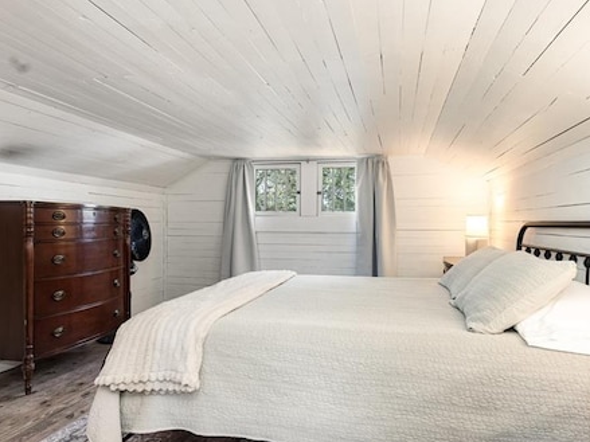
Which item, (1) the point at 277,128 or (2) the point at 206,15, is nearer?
(2) the point at 206,15

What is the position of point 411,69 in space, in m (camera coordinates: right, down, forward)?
(0.59, -0.75, 1.70)

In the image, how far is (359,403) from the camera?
133 centimetres

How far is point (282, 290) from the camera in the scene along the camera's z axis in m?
2.28

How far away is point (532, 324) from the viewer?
4.08 feet

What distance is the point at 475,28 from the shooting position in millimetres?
1283

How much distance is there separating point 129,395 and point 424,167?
345cm

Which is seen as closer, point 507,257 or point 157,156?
point 507,257

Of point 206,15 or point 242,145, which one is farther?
point 242,145

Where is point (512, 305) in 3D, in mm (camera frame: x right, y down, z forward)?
(886, 344, 1314)

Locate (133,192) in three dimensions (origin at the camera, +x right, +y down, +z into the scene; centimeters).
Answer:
(-179, -31, 419)

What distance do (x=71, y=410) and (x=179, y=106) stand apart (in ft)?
6.63

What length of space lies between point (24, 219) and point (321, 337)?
2.16 metres

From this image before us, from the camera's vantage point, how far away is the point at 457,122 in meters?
2.36

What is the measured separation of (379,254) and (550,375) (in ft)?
8.86

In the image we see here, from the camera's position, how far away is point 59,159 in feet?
10.1

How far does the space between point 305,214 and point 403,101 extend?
2.25 m

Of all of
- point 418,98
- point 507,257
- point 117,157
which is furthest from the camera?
point 117,157

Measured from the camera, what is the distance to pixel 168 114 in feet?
8.68

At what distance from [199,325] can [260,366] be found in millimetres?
318

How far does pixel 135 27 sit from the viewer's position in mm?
1513

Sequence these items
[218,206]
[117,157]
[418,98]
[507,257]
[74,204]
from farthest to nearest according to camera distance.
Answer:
[218,206] → [117,157] → [74,204] → [418,98] → [507,257]

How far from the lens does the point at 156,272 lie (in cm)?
454
